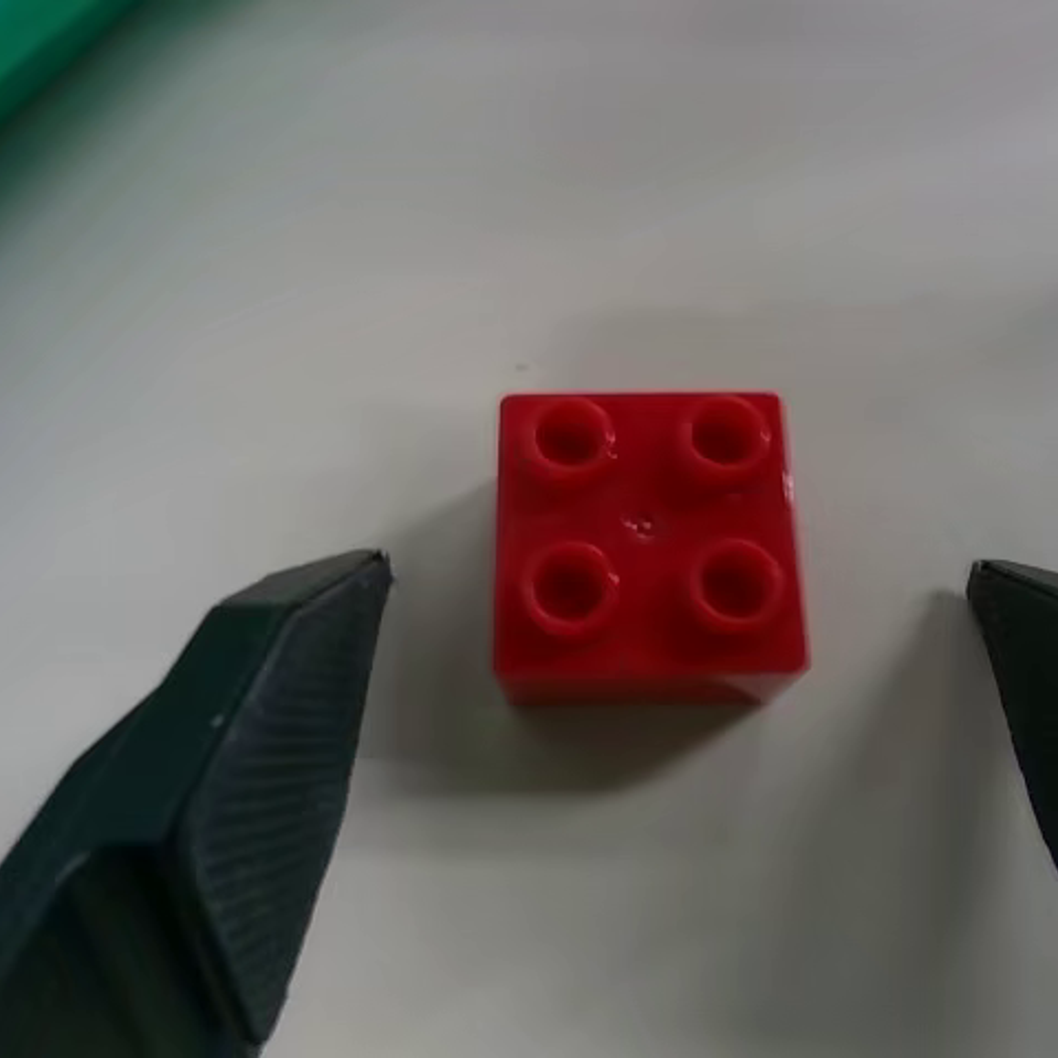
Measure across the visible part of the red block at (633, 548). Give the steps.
True size ≈ 3.1 cm
Edge pixels: (497, 548), (796, 548)
Apparent size = 796 − 497 = 299 px
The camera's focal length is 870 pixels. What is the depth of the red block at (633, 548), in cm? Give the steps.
Distance from the camera = focal length × true size / apparent size = 870 × 3.1 / 299 = 9.0 cm
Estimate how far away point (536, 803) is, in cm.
10.1
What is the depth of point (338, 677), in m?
0.09
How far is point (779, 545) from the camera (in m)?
0.09
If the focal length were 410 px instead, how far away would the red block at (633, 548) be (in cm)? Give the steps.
Distance from the camera = focal length × true size / apparent size = 410 × 3.1 / 299 = 4.3 cm
